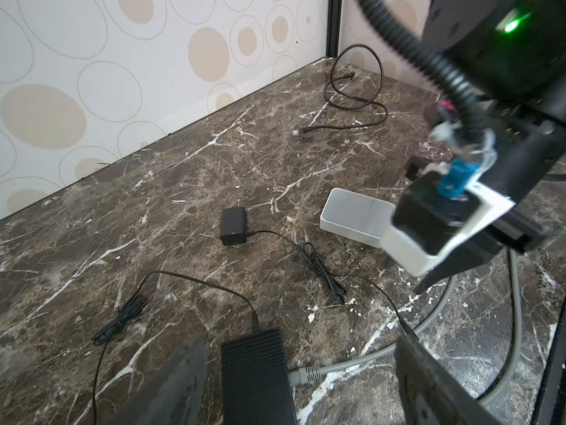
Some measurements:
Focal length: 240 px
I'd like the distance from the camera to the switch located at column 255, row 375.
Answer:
24.2 centimeters
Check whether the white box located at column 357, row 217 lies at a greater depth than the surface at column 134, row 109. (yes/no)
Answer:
no
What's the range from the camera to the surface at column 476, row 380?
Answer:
23.7 centimeters
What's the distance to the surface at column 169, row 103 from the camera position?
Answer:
57.3 centimeters
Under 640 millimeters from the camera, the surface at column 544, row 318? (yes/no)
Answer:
yes
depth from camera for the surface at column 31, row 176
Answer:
47.7 centimeters
